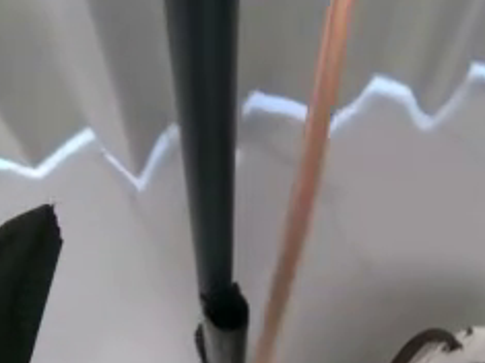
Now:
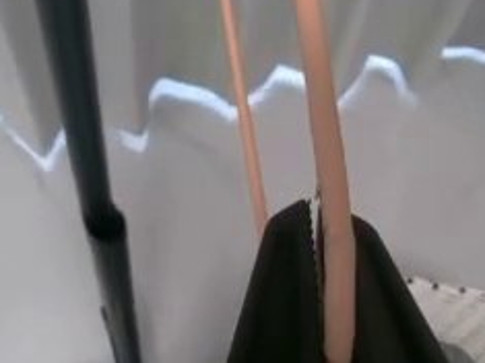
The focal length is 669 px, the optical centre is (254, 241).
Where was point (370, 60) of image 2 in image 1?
[473, 69]
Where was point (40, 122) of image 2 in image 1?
[135, 143]
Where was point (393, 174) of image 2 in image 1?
out of view
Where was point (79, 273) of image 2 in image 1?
[171, 296]
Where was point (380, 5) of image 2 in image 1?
out of view
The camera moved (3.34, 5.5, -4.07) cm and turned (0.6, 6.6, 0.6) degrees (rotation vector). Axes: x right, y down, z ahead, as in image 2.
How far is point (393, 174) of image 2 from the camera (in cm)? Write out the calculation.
In image 1: out of view, so can't triangulate
Estimated depth ~ 136.1 cm
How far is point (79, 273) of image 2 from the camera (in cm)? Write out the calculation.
In image 1: (171, 296)
Lens distortion: small
With the camera's turn undone = (171, 296) rotated by (-0.6, -6.6, -0.6) degrees = (92, 306)
Disparity in y = 306 - 273 = 33 px
Pixels from centre = 306 - 241 = 65 px
Depth = (focal length * move down - pixels from centre * move ahead) / disparity = (669 * 5.5 - 65 * (-4.07)) / 33 = (3679.5 - (-264.55)) / 33 = 3944.05 / 33 = 119.5 cm
